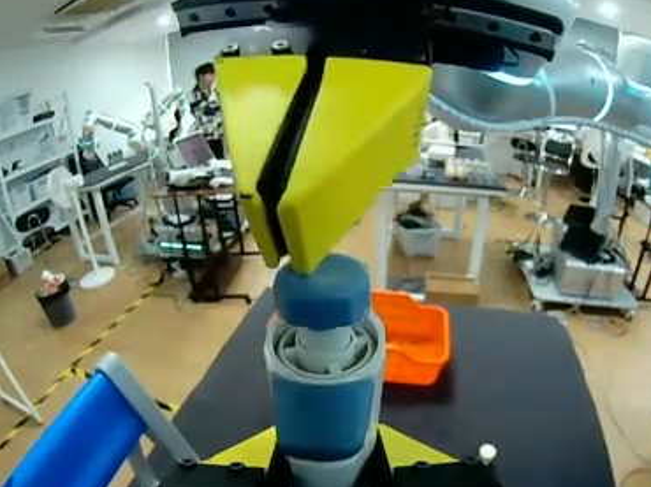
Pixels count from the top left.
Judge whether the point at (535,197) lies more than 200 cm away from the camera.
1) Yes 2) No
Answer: 1
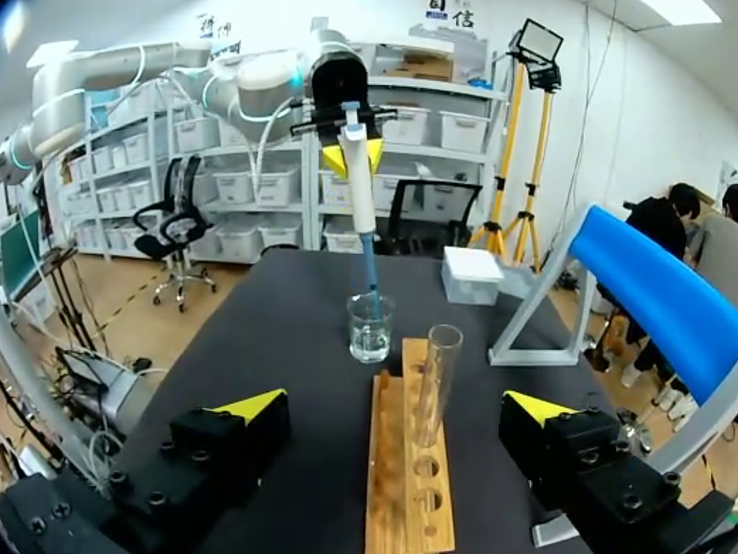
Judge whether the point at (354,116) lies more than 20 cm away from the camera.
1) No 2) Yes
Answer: 2
